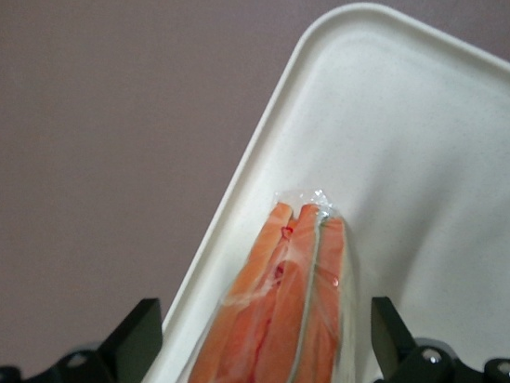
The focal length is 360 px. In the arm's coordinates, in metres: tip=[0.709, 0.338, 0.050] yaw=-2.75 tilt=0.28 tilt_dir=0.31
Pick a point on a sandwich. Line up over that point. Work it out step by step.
Sandwich: pixel (288, 308)
Spot straight below the gripper: (269, 301)
Gap right in the picture ≈ 0.014 m
Gap up in the picture ≈ 0.006 m
Picture right, in the arm's axes = (cos(yaw), sin(yaw)) = (cos(-2.75), sin(-2.75)) = (-0.924, -0.382)
Picture up, in the arm's axes = (-sin(yaw), cos(yaw)) = (0.382, -0.924)
Move = gap right × picture right + gap up × picture up = 0.014 × (-0.924, -0.382) + 0.006 × (0.382, -0.924) = (-0.011, -0.011) m
Goal = tip + move = (0.709, 0.338) + (-0.011, -0.011) = (0.698, 0.327) m
Length of the move = √((-0.011)² + (-0.011)²) = 0.016 m
Lined up before moving (within 0.02 m)? 0.016 < 0.02, so yes
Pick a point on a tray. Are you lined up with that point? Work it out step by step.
Tray: pixel (437, 140)
Spot straight below the gripper: (269, 301)
Gap right in the picture ≈ 0.072 m
Gap up in the picture ≈ 0.067 m
Picture right, in the arm's axes = (cos(yaw), sin(yaw)) = (cos(-2.75), sin(-2.75)) = (-0.924, -0.382)
Picture up, in the arm's axes = (-sin(yaw), cos(yaw)) = (0.382, -0.924)
Move = gap right × picture right + gap up × picture up = 0.072 × (-0.924, -0.382) + 0.067 × (0.382, -0.924) = (-0.041, -0.089) m
Goal = tip + move = (0.709, 0.338) + (-0.041, -0.089) = (0.668, 0.249) m
Length of the move = √((-0.041)² + (-0.089)²) = 0.098 m
Lined up (within 0.02 m)? 0.098 ≥ 0.02, so no
